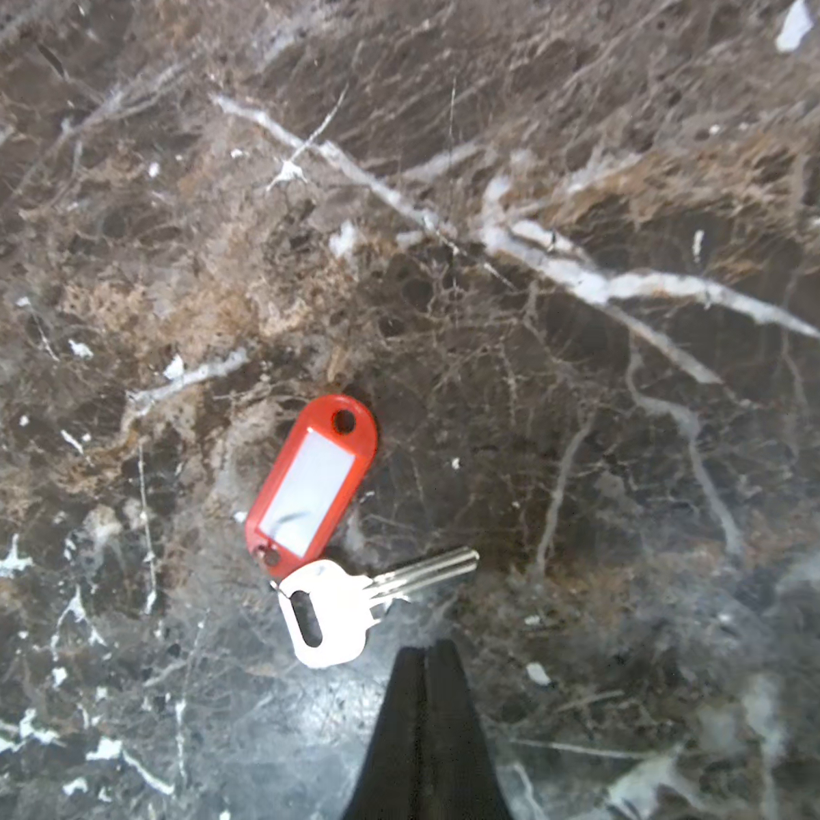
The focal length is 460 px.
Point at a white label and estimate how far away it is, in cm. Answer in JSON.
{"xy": [322, 462], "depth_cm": 11.9}
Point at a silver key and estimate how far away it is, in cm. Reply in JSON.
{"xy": [345, 596], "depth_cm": 11.8}
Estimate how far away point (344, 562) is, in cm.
12.0
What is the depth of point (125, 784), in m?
0.133
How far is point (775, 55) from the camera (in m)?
0.102
